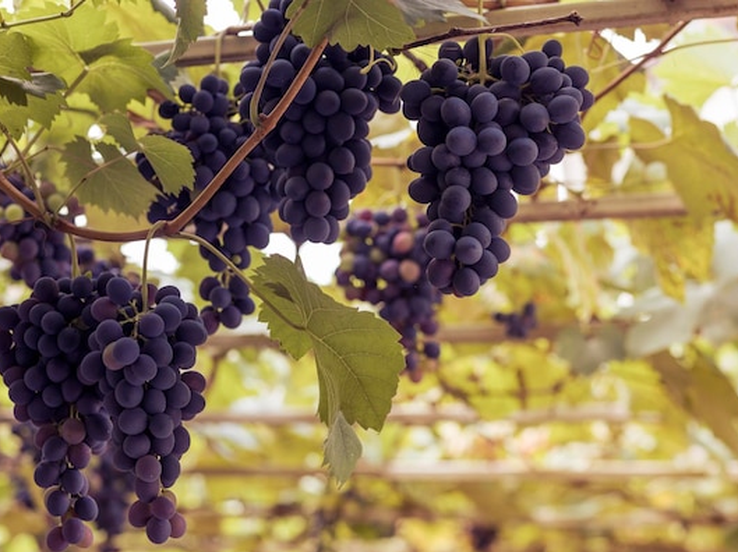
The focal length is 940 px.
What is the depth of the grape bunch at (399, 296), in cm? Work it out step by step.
Edge pixels: (381, 210), (414, 381)
True size ~ 30.6 cm
Apparent size = sqrt((414 - 381)**2 + (381 - 210)**2) = 174 px
Distance from the camera = focal length * true size / apparent size = 940 * 30.6 / 174 = 165.3 cm
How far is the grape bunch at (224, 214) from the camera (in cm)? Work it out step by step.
Edge pixels: (209, 74), (213, 332)
True size ~ 31.5 cm
Apparent size = sqrt((213 - 209)**2 + (332 - 74)**2) = 258 px
Distance from the camera = focal length * true size / apparent size = 940 * 31.5 / 258 = 114.8 cm
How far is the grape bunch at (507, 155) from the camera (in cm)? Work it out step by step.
Edge pixels: (473, 37), (473, 295)
True size ~ 25.3 cm
Apparent size = 295 - 37 = 258 px
Distance from the camera = focal length * true size / apparent size = 940 * 25.3 / 258 = 92.2 cm
